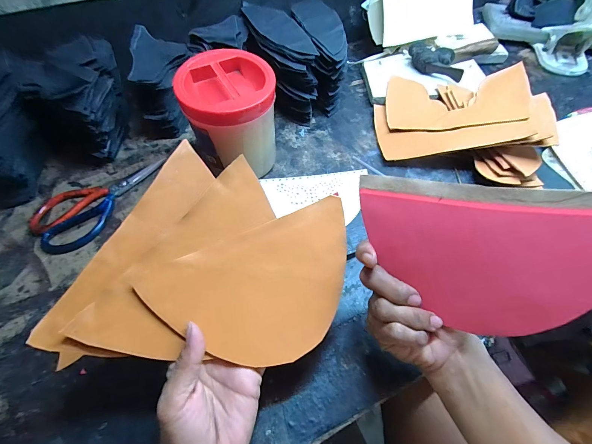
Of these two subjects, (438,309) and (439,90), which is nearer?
(438,309)

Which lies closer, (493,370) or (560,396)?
(493,370)

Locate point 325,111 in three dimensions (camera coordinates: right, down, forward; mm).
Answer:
(53, -200, 527)

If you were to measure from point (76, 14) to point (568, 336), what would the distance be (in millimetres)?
1557

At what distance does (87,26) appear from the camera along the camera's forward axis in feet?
1.609

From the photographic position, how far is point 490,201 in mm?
205

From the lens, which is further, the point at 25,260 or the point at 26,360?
the point at 25,260

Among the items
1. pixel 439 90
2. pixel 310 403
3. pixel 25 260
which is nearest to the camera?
pixel 310 403

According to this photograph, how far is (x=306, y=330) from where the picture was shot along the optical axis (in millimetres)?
259

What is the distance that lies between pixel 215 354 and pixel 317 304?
0.313ft

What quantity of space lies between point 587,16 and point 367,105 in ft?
1.481

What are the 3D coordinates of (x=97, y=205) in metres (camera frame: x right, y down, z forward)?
(-0.284, -0.024, 0.414)

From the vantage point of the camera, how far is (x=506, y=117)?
0.429 metres

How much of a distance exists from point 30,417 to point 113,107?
0.411m

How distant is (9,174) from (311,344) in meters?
0.450

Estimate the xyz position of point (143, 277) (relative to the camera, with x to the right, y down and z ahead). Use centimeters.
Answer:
(-12.3, 4.5, 23.3)

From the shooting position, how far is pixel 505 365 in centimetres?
82.2

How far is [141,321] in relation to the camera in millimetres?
232

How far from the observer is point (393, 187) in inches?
9.23

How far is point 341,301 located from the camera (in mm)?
336

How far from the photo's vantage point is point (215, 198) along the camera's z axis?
25.4 centimetres

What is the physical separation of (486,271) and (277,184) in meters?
0.291

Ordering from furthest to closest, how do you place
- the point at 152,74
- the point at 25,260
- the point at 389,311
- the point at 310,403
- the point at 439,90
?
the point at 439,90
the point at 152,74
the point at 25,260
the point at 310,403
the point at 389,311
